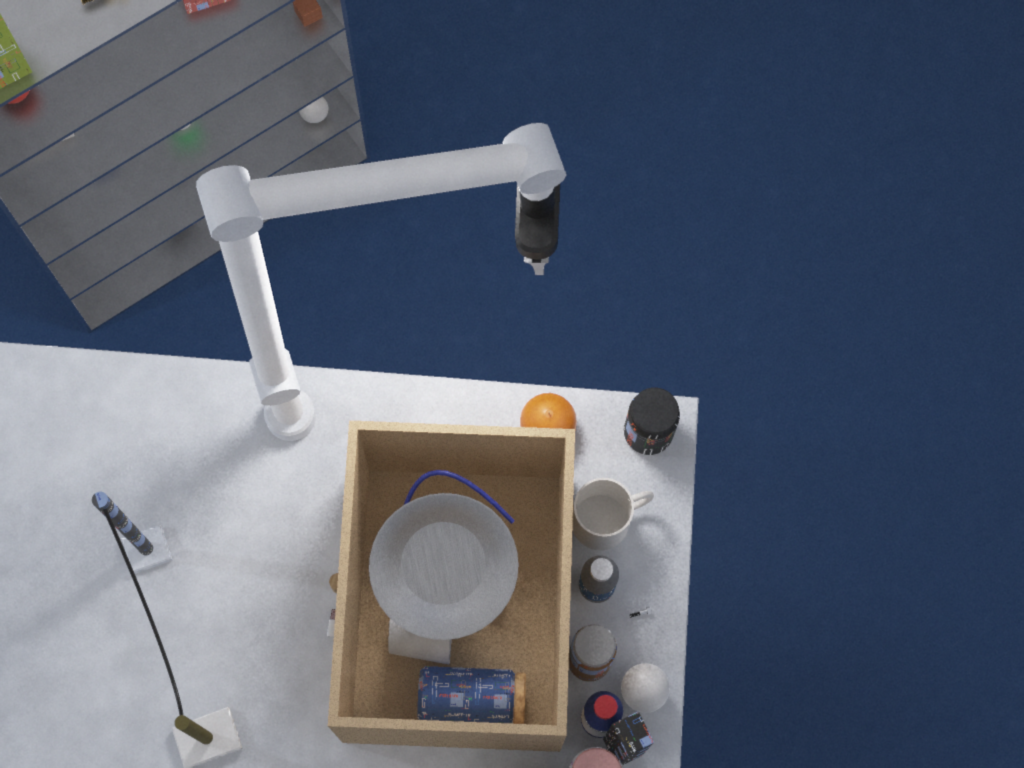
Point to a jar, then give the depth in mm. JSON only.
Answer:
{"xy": [592, 652], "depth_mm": 2234}

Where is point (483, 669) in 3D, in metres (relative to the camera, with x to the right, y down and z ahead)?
(-0.039, 0.390, 2.309)

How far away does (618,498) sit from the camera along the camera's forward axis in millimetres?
2416

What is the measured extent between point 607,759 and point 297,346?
4.518ft

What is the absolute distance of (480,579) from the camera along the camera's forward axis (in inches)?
89.27

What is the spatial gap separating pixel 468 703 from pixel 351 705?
0.544ft

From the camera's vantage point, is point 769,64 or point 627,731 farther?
point 769,64

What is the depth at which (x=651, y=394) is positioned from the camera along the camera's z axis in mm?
2372

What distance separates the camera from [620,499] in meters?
2.412

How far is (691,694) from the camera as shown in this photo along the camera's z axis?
3143 mm

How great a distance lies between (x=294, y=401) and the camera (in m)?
2.357

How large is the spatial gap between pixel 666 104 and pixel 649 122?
0.055 m

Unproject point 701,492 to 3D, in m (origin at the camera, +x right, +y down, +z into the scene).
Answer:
(0.365, 0.209, 3.259)

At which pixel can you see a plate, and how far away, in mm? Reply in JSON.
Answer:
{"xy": [443, 566], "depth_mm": 2261}

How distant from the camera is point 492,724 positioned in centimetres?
212.6

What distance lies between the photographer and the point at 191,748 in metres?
2.314

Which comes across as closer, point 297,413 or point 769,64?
point 297,413

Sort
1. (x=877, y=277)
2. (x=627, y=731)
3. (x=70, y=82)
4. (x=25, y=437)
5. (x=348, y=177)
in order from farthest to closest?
(x=877, y=277), (x=70, y=82), (x=25, y=437), (x=627, y=731), (x=348, y=177)

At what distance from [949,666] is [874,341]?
649mm
